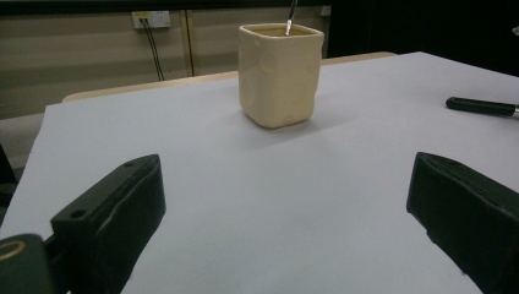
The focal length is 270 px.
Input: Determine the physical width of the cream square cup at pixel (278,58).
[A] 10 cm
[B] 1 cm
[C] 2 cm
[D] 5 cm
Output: A
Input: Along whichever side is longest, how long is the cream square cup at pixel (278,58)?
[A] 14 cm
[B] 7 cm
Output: A
